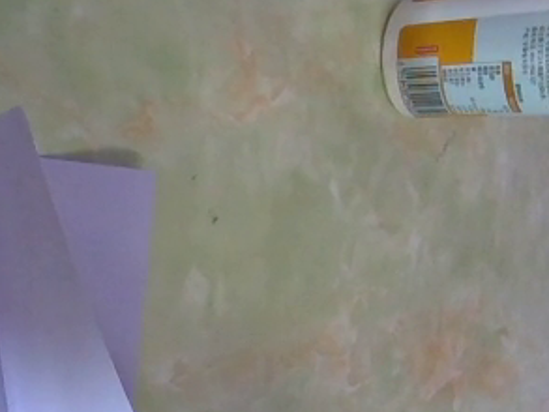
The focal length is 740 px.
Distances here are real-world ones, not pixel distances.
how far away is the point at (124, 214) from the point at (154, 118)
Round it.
Around 0.03 m
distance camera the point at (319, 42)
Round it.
Around 0.28 m
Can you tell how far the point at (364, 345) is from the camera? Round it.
Around 0.33 m
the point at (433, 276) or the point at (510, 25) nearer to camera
The point at (510, 25)
